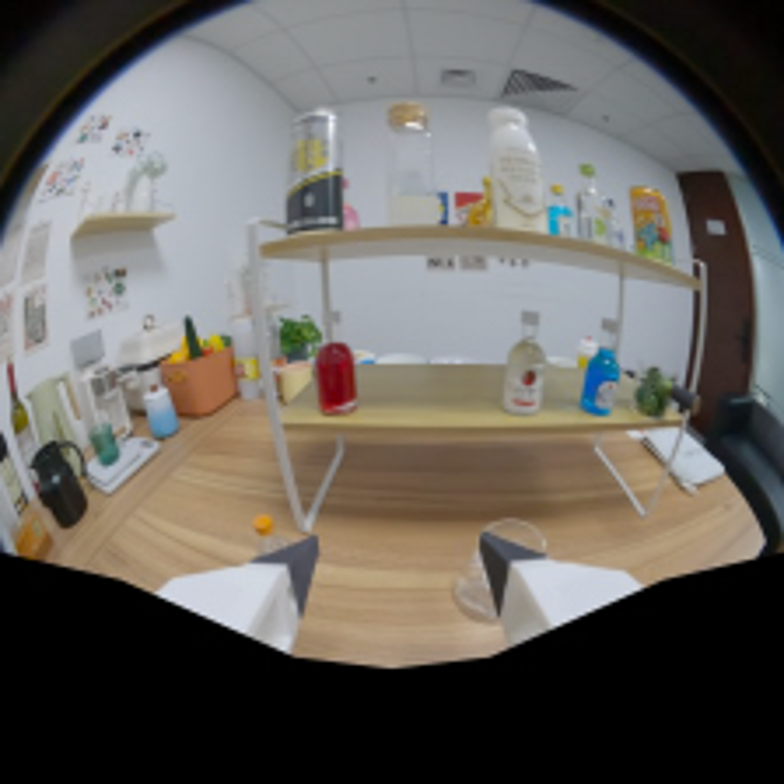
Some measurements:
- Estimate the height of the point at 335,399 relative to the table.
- 17.7 cm
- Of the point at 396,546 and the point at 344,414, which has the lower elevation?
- The point at 396,546
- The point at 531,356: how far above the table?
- 22.0 cm
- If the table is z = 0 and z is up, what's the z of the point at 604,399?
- 18.0 cm
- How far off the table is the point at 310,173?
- 39.2 cm
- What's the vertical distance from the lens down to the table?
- 28.7 cm
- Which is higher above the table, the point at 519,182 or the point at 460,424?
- The point at 519,182
